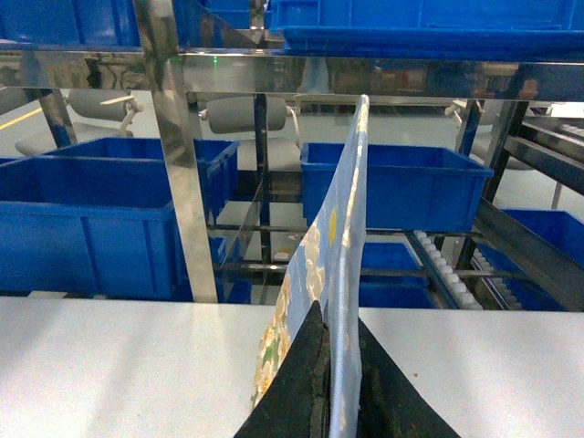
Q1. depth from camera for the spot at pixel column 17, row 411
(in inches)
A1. About 16.5 in.

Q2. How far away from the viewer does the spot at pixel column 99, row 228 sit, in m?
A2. It's about 0.569 m away.

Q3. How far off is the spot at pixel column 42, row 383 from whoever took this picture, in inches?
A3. Estimated at 17.5 in.

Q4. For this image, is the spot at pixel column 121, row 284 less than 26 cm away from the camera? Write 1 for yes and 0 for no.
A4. 0

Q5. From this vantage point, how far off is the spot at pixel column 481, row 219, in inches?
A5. Roughly 39.1 in.

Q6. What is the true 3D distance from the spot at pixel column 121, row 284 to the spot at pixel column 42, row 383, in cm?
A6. The distance is about 19.6 cm.

